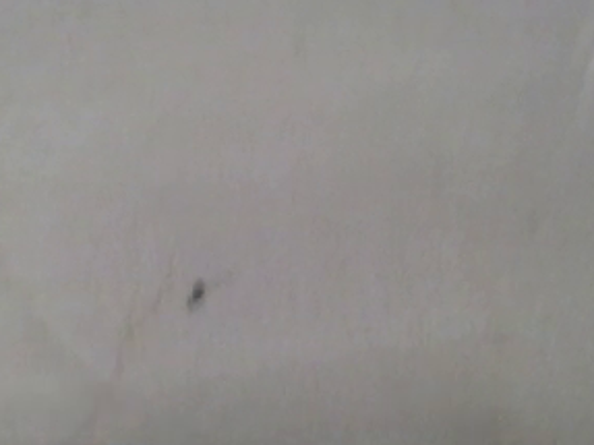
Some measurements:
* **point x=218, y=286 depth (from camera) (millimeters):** 224
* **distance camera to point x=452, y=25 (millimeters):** 304
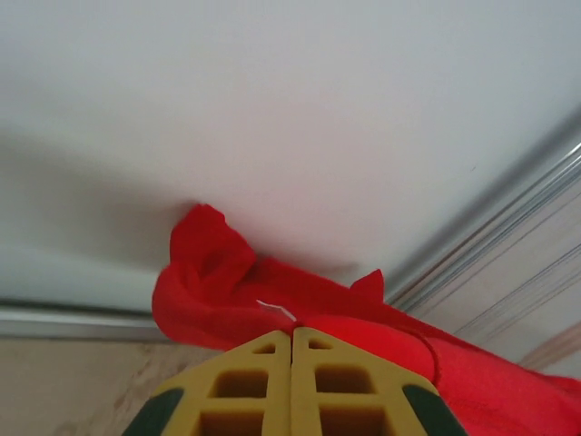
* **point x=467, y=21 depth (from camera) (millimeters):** 481
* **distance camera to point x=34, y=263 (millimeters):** 528
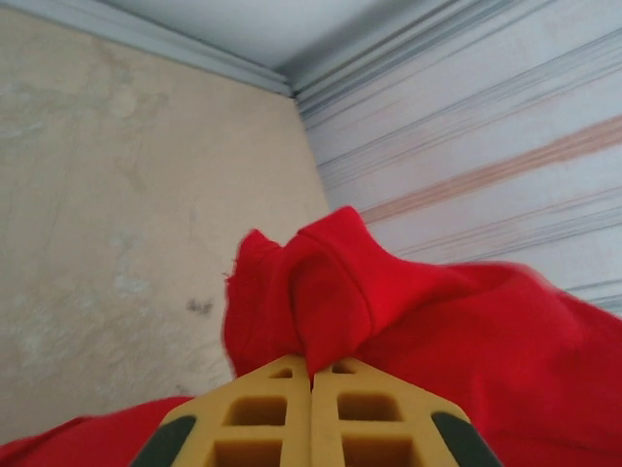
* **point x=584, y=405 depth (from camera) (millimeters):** 97
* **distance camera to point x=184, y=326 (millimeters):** 337
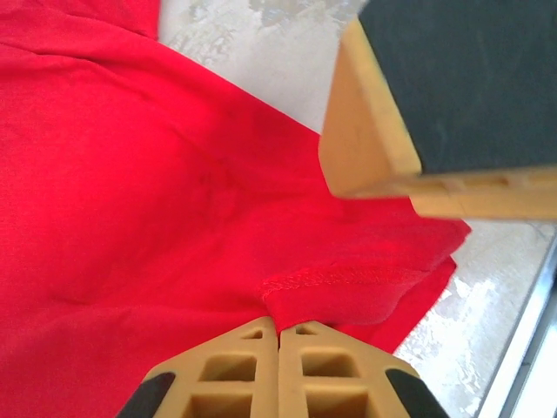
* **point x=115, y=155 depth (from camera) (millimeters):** 315
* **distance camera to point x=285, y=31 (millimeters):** 351
